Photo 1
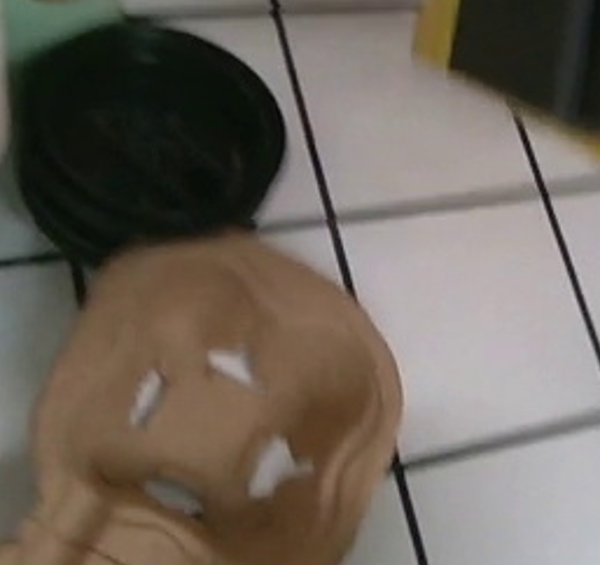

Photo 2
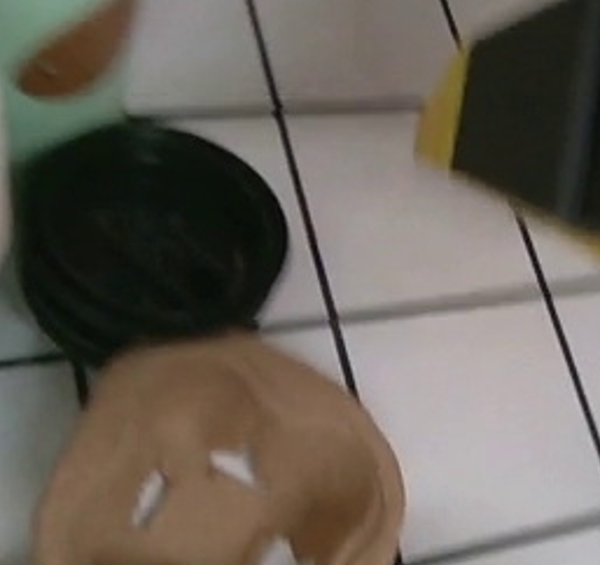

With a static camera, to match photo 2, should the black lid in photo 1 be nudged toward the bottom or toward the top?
Toward the bottom.
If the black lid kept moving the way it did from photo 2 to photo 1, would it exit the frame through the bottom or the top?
The top.
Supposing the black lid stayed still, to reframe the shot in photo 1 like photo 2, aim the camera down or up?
Up.
